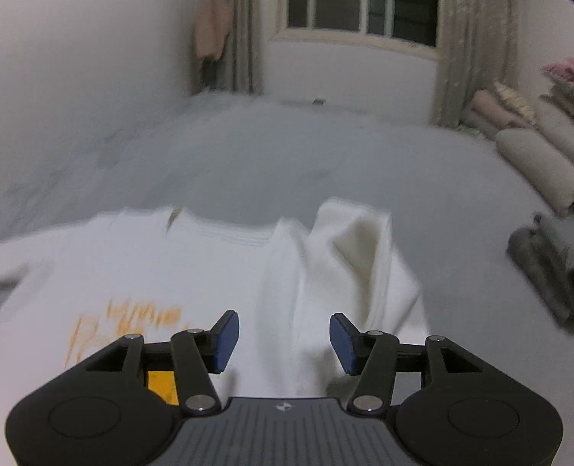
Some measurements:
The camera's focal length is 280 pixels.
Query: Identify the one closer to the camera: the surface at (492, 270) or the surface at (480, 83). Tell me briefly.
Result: Pretty sure it's the surface at (492, 270).
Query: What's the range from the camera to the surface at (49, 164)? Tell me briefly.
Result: It's 53.7 cm away.
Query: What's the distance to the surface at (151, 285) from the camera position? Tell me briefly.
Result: Close to 24.0 cm.
